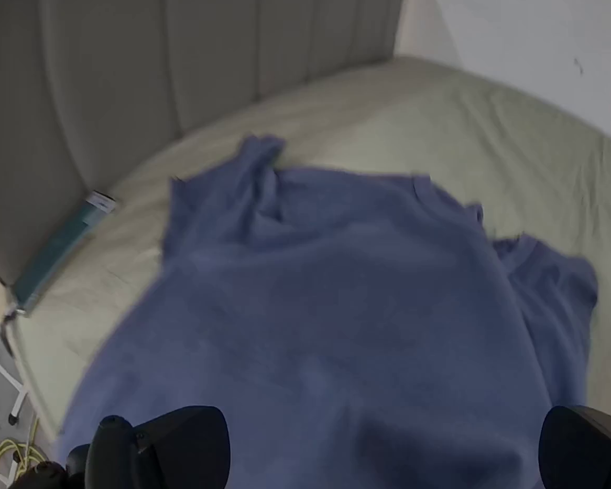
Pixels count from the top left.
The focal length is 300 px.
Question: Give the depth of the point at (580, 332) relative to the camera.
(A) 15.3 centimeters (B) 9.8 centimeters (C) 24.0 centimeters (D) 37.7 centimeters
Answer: (A)

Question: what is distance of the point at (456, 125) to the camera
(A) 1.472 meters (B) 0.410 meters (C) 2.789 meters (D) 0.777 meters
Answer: (B)

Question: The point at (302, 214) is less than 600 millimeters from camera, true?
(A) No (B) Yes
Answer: (B)

